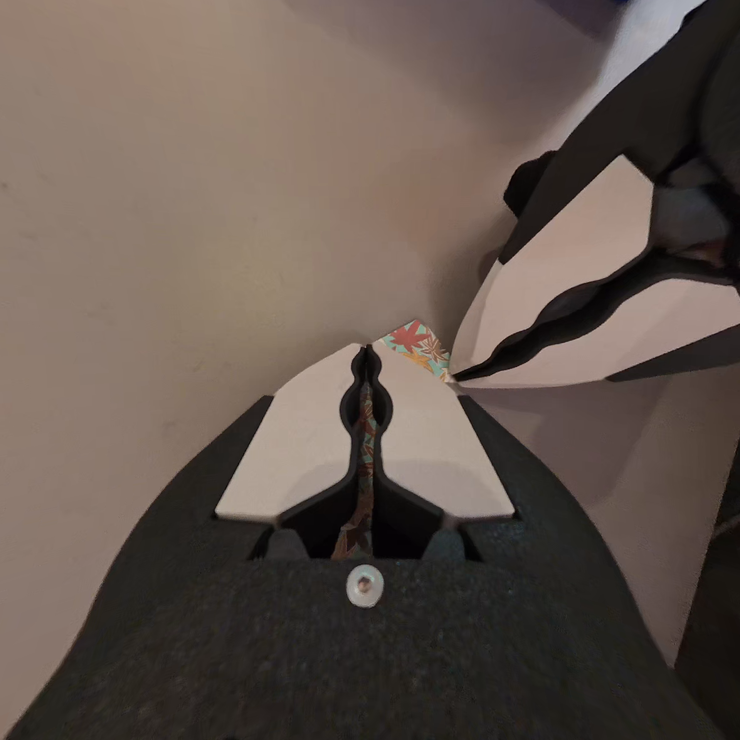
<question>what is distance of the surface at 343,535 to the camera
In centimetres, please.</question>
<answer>Looking through the camera, the surface at 343,535 is about 14.0 cm away.</answer>
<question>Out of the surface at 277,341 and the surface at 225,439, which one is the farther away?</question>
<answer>From the camera's viewpoint, the farther of the surface at 277,341 and the surface at 225,439 is the surface at 277,341.</answer>
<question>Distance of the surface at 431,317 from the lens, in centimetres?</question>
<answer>The surface at 431,317 lies at roughly 15.4 cm from the camera.</answer>
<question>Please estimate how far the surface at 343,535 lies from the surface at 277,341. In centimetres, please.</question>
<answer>Between the surface at 343,535 and the surface at 277,341, the distance is 9.3 cm.</answer>
